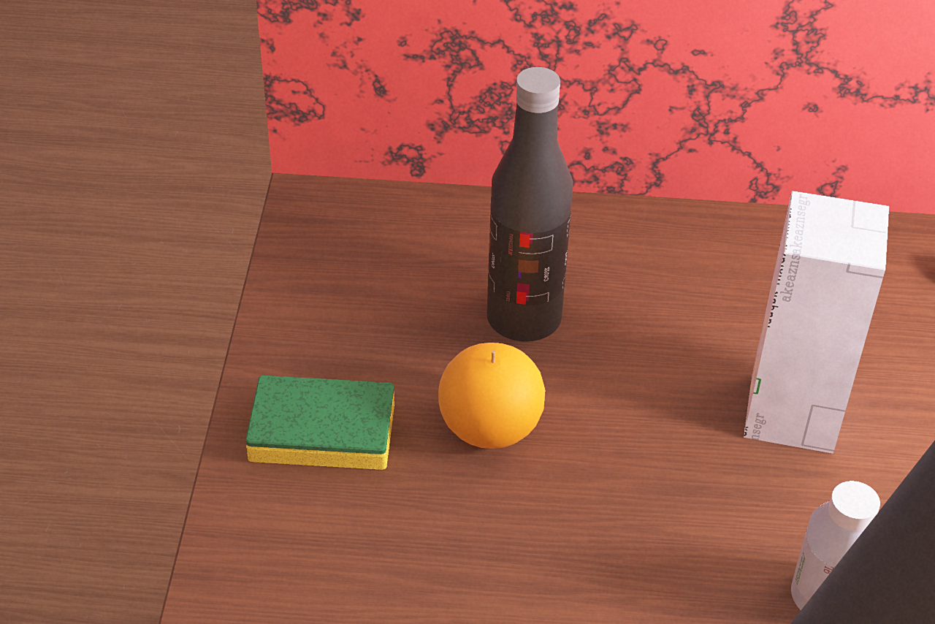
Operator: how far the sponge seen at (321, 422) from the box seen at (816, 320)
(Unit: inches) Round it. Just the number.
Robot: 14
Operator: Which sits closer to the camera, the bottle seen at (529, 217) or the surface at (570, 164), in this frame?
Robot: bottle seen at (529, 217)
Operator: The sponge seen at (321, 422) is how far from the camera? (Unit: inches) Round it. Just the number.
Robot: 45
